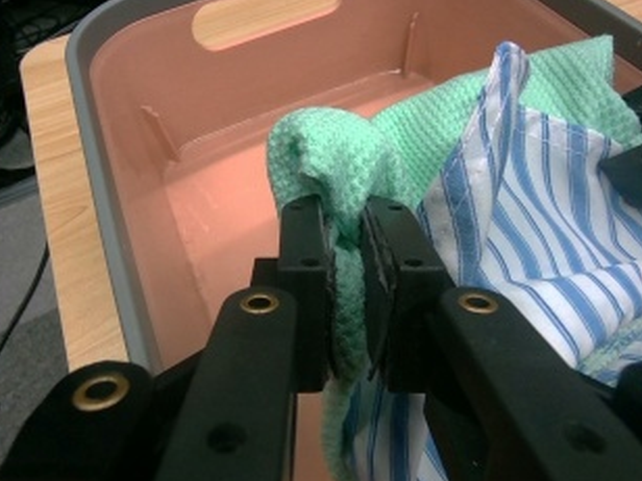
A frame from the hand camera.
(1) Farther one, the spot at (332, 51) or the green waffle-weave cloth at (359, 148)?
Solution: the spot at (332, 51)
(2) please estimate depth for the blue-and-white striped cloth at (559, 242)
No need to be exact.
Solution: roughly 0.12 m
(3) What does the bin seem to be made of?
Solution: Plastic
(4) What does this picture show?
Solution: A black gripper is pinching a green textured cloth over a pink bin with a gray rim, with a blue-and-white striped cloth beside it.
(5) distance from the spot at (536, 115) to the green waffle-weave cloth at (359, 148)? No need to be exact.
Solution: roughly 0.05 m
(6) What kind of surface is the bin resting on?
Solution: The bin is on a light wood-grain tabletop.
